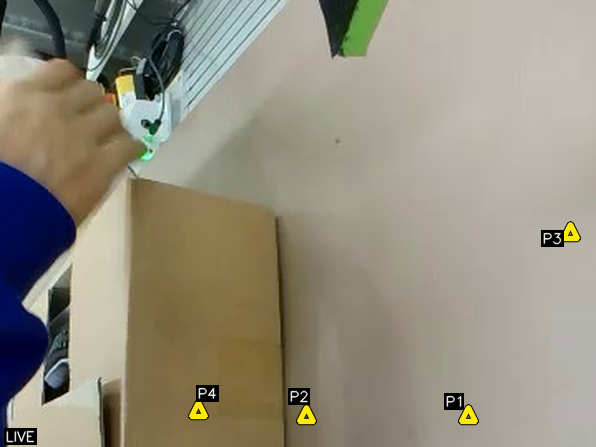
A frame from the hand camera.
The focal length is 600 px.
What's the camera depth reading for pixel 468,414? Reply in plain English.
24 cm, roughly.
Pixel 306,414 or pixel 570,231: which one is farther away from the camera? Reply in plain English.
Pixel 306,414, it's more distant.
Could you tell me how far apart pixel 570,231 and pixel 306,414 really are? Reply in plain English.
18 cm or so.
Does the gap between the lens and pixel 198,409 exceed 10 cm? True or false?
true
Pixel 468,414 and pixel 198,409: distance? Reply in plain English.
Somewhere around 14 cm.
